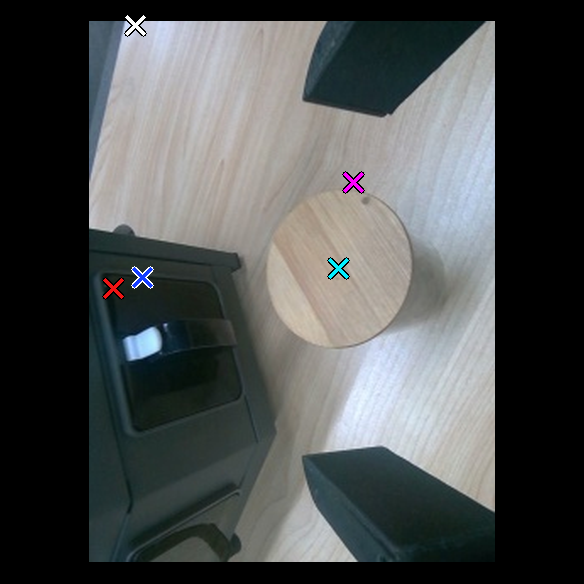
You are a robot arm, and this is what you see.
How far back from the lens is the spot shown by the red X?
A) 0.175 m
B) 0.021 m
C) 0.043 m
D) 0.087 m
A) 0.175 m
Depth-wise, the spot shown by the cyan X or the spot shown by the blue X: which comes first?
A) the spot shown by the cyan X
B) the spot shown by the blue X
A) the spot shown by the cyan X
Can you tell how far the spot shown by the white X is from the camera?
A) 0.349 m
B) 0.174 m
A) 0.349 m
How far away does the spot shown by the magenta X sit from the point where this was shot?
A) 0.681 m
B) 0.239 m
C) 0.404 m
B) 0.239 m
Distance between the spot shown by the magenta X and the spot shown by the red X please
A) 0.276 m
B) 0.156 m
B) 0.156 m
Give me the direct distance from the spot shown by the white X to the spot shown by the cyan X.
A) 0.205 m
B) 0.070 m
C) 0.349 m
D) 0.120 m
C) 0.349 m
